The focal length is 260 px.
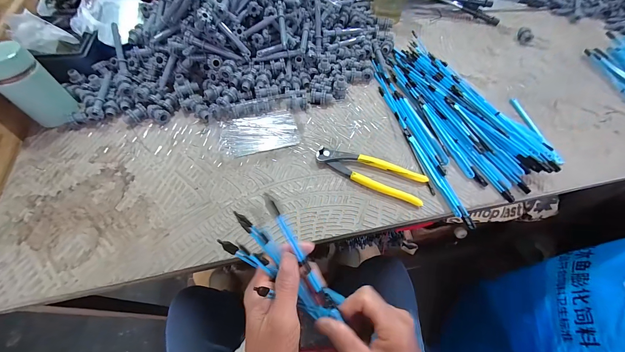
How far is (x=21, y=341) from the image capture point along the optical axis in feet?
2.97

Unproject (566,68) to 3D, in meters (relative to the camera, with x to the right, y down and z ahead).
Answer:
(0.505, -0.212, 0.525)

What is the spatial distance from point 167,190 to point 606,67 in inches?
32.42

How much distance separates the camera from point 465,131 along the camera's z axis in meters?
0.42

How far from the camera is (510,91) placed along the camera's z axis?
502 millimetres

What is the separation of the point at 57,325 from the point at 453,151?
1379 mm

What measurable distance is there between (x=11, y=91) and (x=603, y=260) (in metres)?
1.06

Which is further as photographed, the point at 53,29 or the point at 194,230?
the point at 53,29

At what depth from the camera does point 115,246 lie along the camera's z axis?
13.51 inches

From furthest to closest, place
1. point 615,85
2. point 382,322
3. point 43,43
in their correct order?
point 615,85 > point 43,43 > point 382,322

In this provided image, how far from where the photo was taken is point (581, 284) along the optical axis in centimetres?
52.8

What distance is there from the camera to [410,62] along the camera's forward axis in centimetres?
50.1

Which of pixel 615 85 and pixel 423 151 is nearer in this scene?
pixel 423 151

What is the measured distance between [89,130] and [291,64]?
36.0 cm

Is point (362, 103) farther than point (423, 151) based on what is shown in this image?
Yes

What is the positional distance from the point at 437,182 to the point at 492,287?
0.56 meters

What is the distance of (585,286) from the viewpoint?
0.52 meters

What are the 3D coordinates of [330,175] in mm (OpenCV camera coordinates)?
(28, -1, 404)

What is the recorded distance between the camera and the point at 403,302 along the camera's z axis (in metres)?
0.49

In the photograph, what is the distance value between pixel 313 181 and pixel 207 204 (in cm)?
15.6

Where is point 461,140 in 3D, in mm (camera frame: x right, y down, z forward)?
(235, -55, 417)

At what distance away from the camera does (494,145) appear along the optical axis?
403 mm

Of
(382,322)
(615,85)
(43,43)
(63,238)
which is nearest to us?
(382,322)
